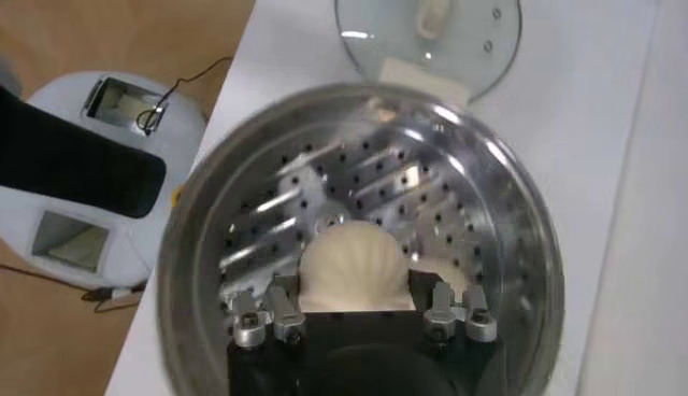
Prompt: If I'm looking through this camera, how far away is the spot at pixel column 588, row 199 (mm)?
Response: 509

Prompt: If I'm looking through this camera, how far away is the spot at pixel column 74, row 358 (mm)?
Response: 1081

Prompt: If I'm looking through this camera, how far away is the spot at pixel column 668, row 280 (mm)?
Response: 491

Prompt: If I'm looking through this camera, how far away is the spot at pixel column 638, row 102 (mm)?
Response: 534

